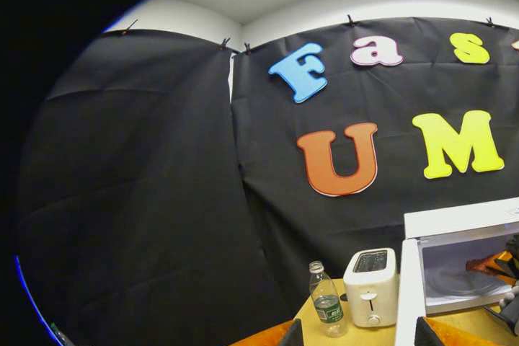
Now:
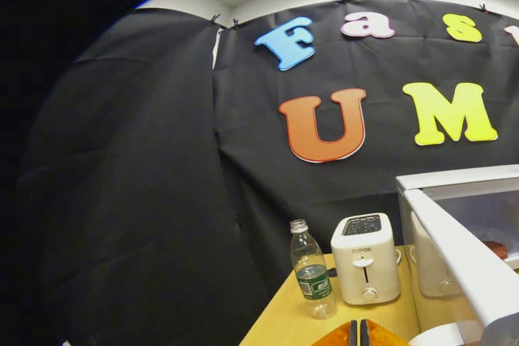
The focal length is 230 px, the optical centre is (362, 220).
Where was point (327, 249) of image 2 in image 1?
[341, 278]
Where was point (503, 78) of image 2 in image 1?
[511, 101]
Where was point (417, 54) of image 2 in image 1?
[425, 82]
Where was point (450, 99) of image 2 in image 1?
[458, 130]
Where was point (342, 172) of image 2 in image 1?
[357, 205]
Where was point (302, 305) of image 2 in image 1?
[318, 326]
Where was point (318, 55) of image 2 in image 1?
[331, 87]
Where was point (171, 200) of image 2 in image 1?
[201, 230]
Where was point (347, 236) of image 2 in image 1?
[357, 273]
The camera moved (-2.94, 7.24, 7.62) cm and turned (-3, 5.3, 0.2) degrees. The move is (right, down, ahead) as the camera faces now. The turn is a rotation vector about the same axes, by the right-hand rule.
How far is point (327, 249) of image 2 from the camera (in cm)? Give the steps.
Same point in image 1: (341, 278)
Lens distortion: too large to triangulate
Depth ~ 78.4 cm
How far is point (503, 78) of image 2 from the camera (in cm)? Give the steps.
Same point in image 1: (511, 101)
Lens distortion: too large to triangulate
Depth ~ 64.9 cm
